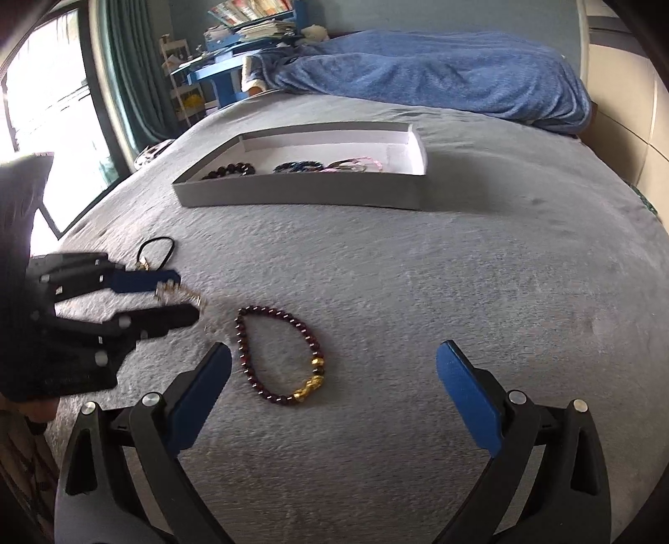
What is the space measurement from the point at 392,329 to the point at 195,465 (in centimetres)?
13.9

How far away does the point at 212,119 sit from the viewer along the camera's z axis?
0.613 meters

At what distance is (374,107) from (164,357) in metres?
0.724

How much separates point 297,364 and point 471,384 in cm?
9.4

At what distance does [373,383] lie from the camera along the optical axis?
126mm

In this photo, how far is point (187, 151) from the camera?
0.481m

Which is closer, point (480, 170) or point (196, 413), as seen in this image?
point (196, 413)

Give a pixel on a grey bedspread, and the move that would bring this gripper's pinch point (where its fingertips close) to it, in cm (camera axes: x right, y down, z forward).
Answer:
(460,259), offset (9.8, -4.8, 5.1)

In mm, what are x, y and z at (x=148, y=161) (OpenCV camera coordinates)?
(-1185, -734, 1238)

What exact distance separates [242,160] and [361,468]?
41.8 centimetres

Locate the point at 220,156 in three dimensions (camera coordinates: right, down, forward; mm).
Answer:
(-175, -187, 349)

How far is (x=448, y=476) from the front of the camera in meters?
0.083

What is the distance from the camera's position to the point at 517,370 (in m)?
0.115

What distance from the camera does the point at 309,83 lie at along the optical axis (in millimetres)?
804

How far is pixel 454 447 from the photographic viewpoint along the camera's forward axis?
9.4 cm

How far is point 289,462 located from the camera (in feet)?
0.322

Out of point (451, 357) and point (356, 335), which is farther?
point (356, 335)

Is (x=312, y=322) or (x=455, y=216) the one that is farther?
(x=455, y=216)
